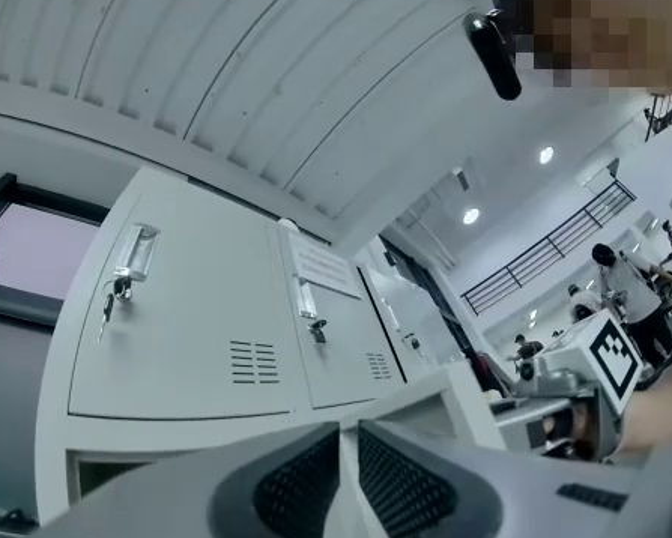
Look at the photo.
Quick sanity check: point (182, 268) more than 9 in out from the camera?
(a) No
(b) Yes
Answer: b
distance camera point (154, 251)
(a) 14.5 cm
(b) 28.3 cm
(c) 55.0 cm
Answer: b
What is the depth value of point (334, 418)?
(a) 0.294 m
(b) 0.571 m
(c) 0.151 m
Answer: a
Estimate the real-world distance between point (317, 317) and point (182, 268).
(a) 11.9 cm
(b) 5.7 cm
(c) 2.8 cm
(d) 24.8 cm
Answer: d
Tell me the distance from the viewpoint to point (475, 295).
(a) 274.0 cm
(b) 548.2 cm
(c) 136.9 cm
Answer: b
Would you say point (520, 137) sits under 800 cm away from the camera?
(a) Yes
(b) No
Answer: a
